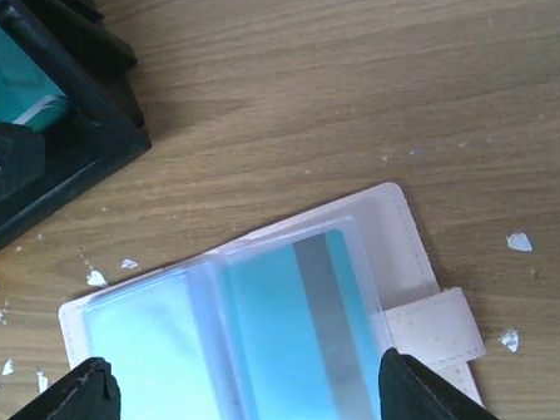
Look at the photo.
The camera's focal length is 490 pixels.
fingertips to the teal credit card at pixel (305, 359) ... 77 mm
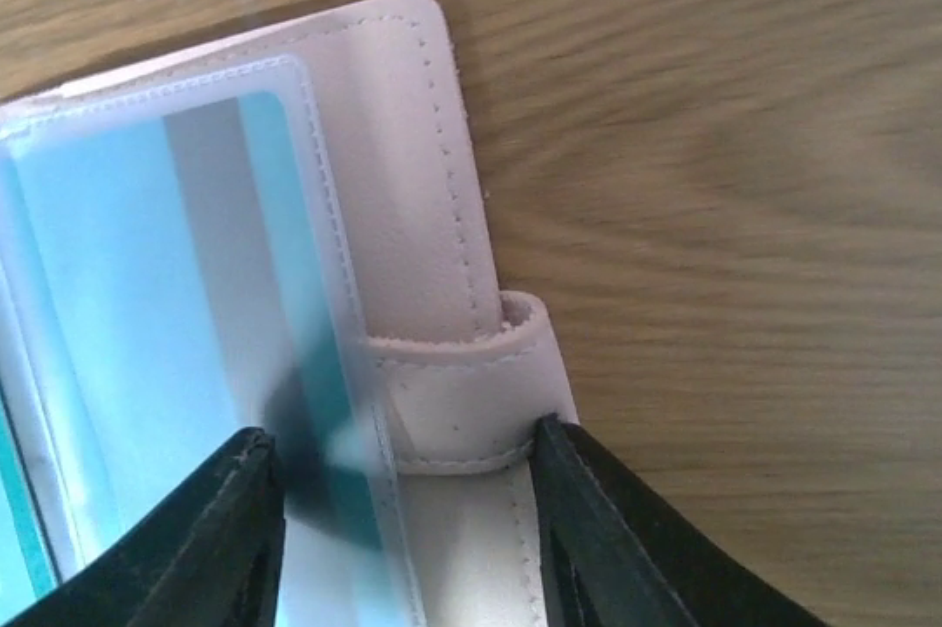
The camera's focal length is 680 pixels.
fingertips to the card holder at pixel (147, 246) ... 51 mm
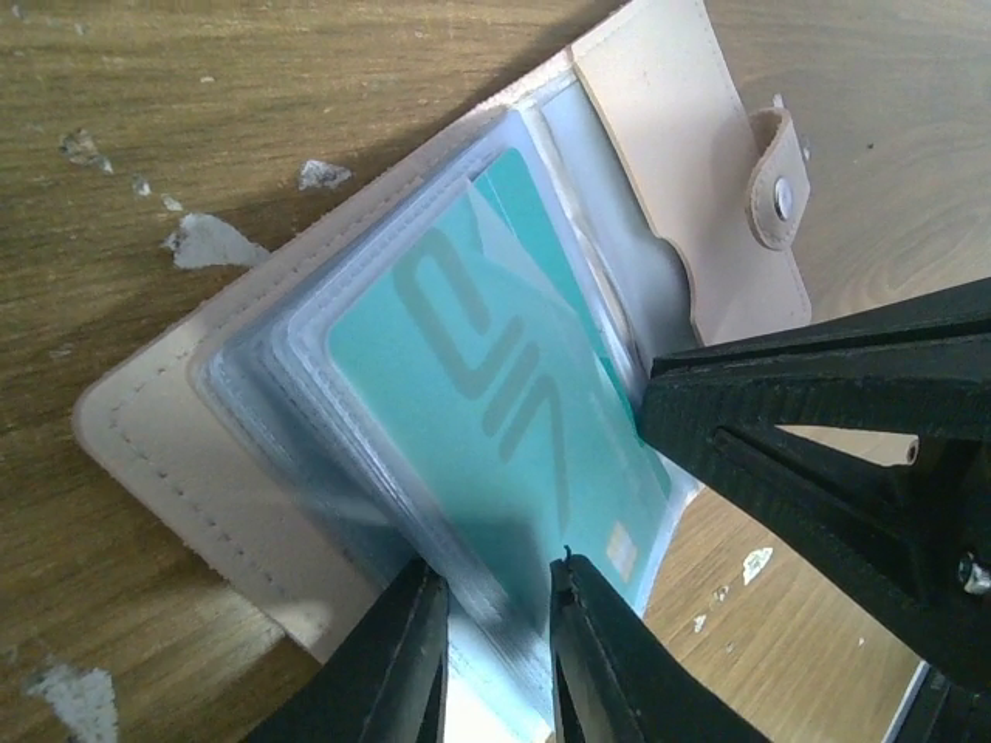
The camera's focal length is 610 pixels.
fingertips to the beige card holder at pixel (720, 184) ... 109 mm
